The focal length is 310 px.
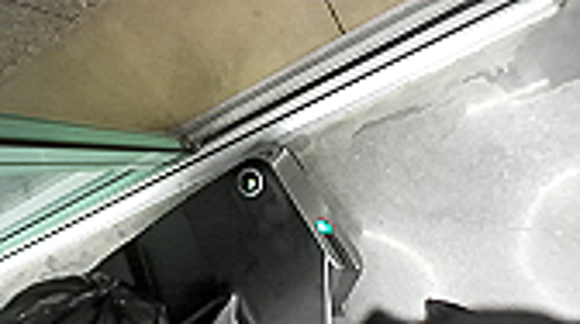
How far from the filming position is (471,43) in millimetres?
780

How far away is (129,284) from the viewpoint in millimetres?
665

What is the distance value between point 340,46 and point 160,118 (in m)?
0.592

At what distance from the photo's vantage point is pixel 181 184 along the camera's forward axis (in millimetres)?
1055

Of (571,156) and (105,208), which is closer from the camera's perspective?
(571,156)

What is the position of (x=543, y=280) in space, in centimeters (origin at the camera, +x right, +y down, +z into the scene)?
(65.4, 30.8, 79.9)

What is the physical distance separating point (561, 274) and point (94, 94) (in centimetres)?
146.4

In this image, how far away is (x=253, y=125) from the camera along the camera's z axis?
0.926m

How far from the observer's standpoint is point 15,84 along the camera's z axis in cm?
109.1

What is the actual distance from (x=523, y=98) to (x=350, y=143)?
406 mm

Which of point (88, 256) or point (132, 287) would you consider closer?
point (132, 287)

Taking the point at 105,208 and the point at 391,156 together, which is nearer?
the point at 391,156

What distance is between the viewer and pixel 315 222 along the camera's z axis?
0.591 metres

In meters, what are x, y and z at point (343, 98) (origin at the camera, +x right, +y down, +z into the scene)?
(0.153, -0.180, 0.881)

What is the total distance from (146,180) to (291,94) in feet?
1.801

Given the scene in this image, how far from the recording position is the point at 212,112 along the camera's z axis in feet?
3.213

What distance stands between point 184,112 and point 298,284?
0.659 meters

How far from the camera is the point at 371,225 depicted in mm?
834

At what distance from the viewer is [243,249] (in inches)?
24.93

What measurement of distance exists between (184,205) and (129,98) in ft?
1.744

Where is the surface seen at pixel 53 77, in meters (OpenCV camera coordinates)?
(-0.822, -0.295, 1.085)
